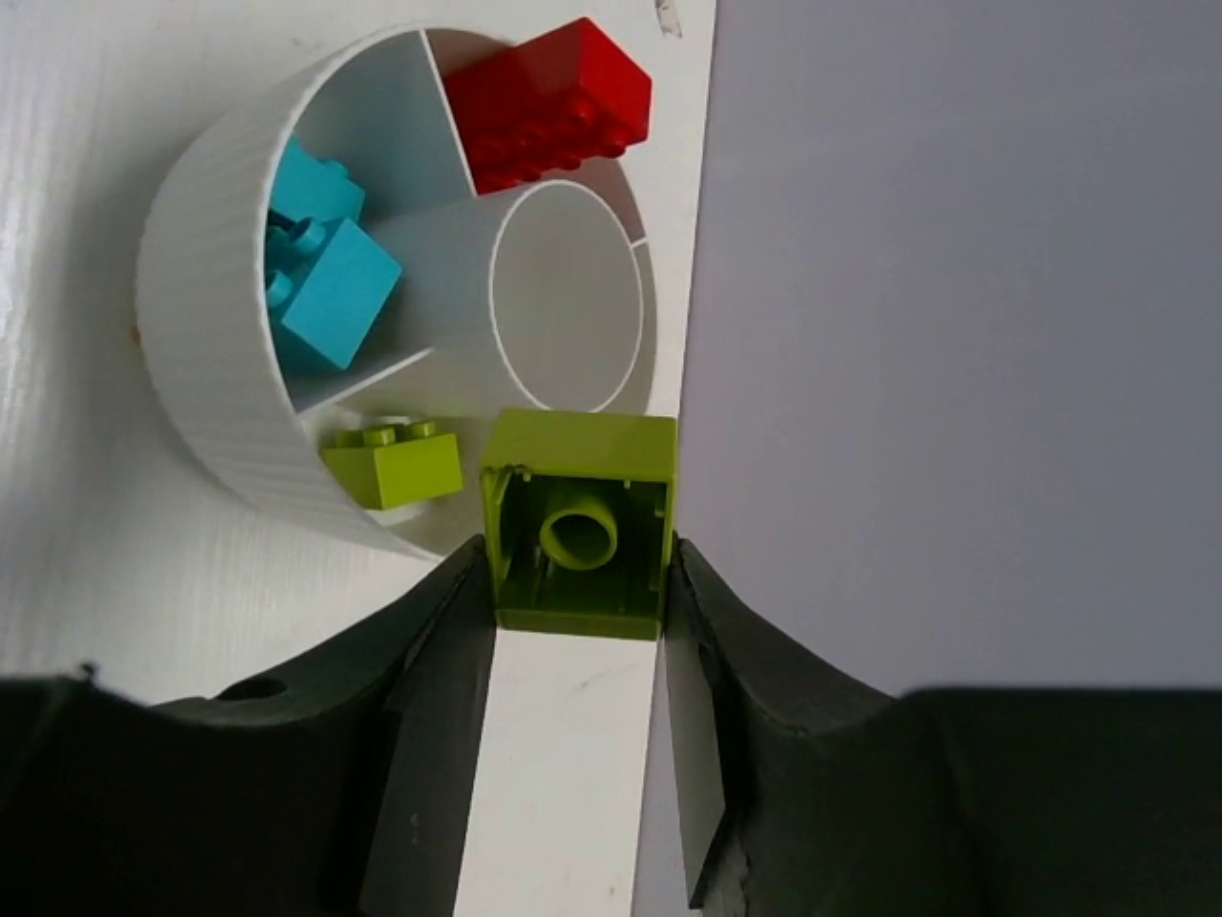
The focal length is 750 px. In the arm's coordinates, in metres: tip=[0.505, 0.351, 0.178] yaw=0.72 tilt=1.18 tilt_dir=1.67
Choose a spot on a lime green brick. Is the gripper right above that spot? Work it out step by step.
Lime green brick: pixel (575, 486)
Spot straight below the gripper: (579, 553)
Gap right in the picture ≈ -0.010 m
Gap up in the picture ≈ 0.014 m
Picture right, in the arm's axes = (cos(yaw), sin(yaw)) = (cos(0.72), sin(0.72)) = (0.752, 0.659)
Picture up, in the arm's axes = (-sin(yaw), cos(yaw)) = (-0.659, 0.752)
Move = gap right × picture right + gap up × picture up = -0.010 × (0.752, 0.659) + 0.014 × (-0.659, 0.752) = (-0.017, 0.004) m
New position = tip + move = (0.505, 0.351) + (-0.017, 0.004) = (0.488, 0.355) m
Distance to move = √((-0.017)² + 0.004²) = 0.017 m
Lined up (within 0.02 m)? 0.017 < 0.02, so yes
